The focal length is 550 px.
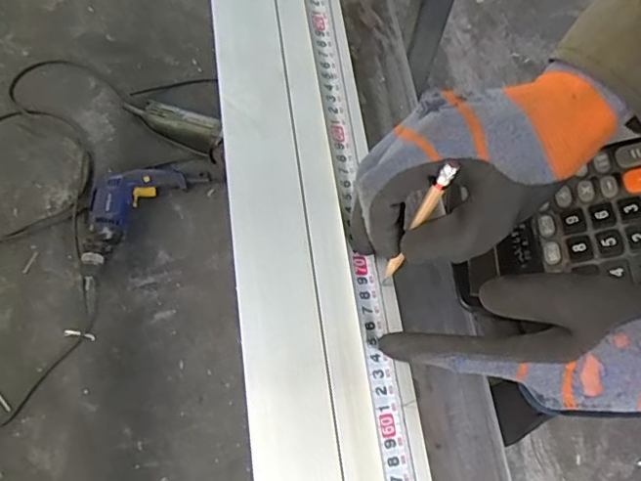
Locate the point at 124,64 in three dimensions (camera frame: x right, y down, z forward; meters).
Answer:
(-0.422, -0.380, 1.176)

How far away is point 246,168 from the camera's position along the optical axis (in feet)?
1.228

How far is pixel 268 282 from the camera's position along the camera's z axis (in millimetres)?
344

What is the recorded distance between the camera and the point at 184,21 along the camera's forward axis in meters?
1.232

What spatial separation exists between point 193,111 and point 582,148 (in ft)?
3.097

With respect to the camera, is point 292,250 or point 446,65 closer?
point 292,250

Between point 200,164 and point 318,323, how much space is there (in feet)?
2.761

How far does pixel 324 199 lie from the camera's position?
371 millimetres

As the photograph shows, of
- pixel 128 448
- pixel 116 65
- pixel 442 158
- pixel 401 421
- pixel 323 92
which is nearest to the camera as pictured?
pixel 442 158

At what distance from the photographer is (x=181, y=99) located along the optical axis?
3.823 ft

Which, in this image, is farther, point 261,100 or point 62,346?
point 62,346

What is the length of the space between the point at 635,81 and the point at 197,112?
95.1 centimetres

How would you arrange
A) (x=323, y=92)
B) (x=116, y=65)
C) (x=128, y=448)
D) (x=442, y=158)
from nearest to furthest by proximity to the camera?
(x=442, y=158)
(x=323, y=92)
(x=128, y=448)
(x=116, y=65)

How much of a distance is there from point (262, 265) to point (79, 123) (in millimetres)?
981

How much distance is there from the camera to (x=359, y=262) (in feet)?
1.169

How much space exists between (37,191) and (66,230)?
113 millimetres

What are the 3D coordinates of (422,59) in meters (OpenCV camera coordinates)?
(0.195, -0.345, 1.040)

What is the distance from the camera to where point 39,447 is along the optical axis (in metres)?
0.935

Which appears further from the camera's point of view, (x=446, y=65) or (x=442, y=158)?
(x=446, y=65)

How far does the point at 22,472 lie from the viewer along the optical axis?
92.1cm

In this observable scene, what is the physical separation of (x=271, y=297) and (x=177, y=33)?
104.6 cm

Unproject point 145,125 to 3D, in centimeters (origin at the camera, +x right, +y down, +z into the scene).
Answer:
(-36.9, -24.1, 114.7)

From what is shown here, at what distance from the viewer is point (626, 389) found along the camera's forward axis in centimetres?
29.4
